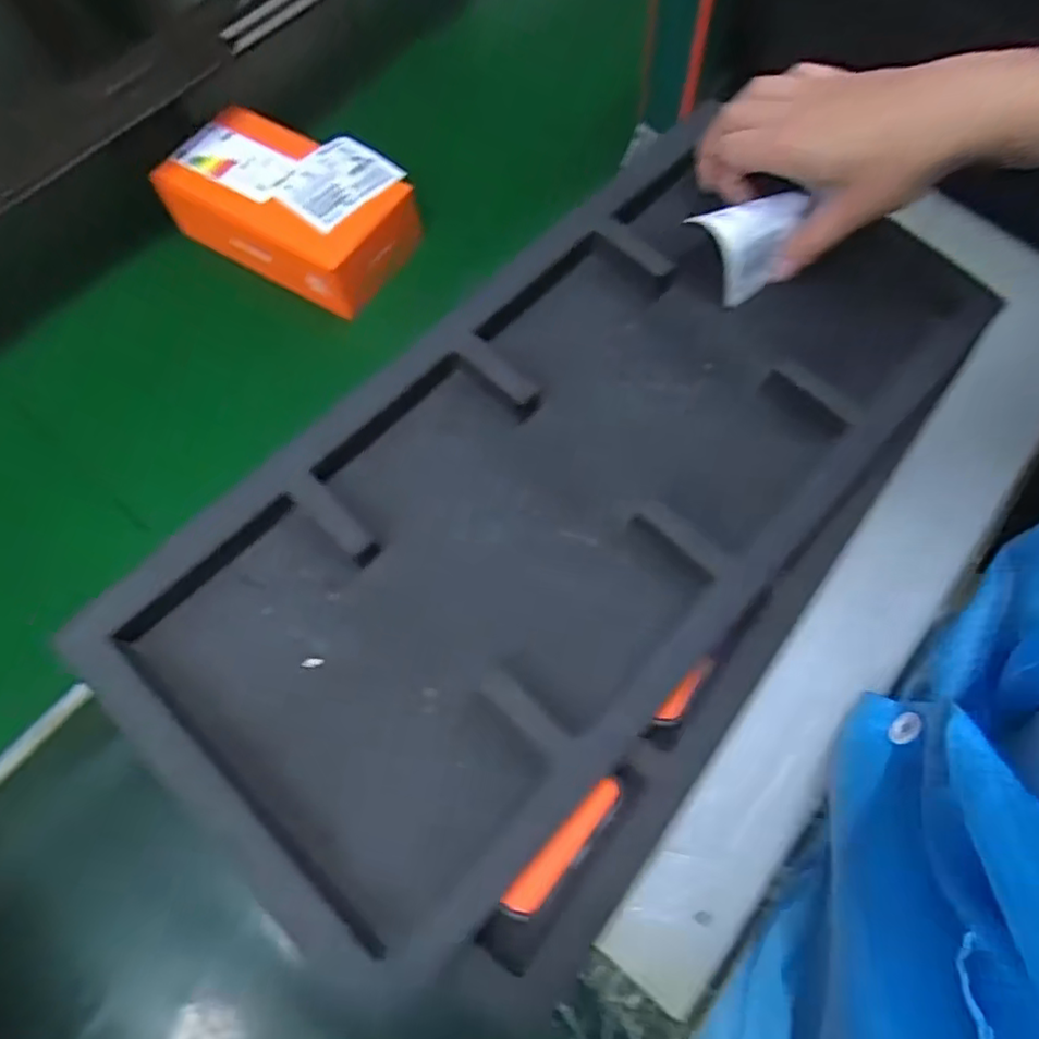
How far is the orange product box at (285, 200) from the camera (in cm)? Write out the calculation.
Edges: (184, 142), (407, 260)
Physical span ≈ 20.5 cm
Apparent span = √((407 - 184)² + (260 - 142)²) = 252 px
Focal length ≈ 680 px
Distance from the camera = focal length × physical span / apparent span = 680 × 20.5 / 252 = 55.3 cm
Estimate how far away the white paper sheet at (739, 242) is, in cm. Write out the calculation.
Edges: (808, 195), (723, 307)
Physical span ≈ 8.1 cm
Apparent span = √((808 - 723)² + (307 - 195)²) = 141 px
Distance from the camera = focal length × physical span / apparent span = 680 × 8.1 / 141 = 39.1 cm
